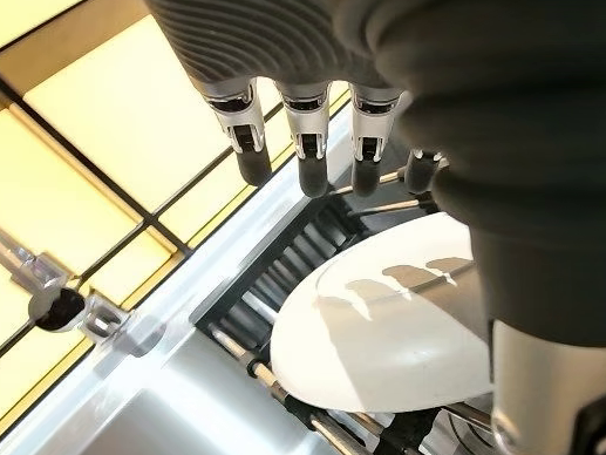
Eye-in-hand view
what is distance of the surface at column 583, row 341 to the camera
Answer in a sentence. The surface at column 583, row 341 sits about 2.3 inches away.
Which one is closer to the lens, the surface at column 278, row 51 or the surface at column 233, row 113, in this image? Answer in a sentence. The surface at column 278, row 51 is in front.
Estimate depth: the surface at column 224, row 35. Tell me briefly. Maybe 3.3 inches.
